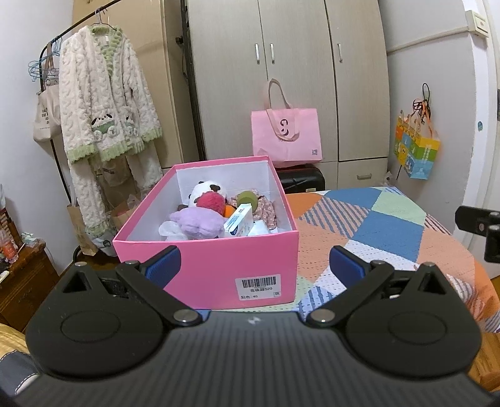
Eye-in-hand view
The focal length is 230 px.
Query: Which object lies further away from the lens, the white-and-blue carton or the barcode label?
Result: the white-and-blue carton
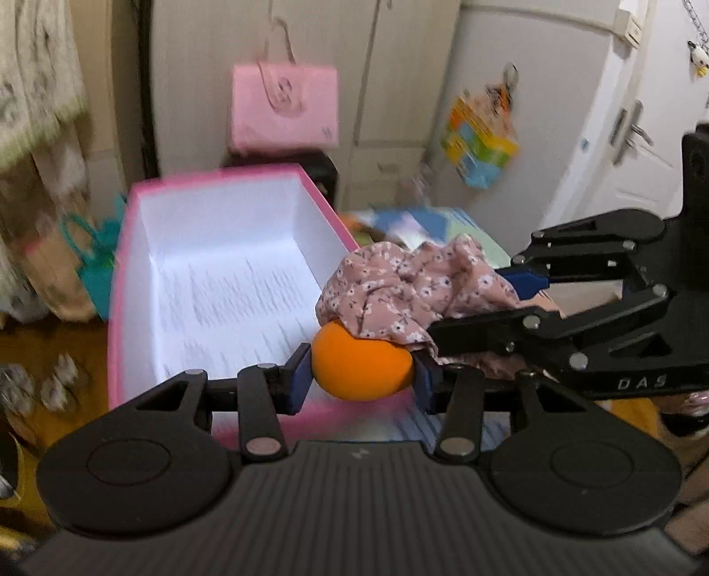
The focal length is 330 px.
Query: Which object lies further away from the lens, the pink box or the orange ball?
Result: the pink box
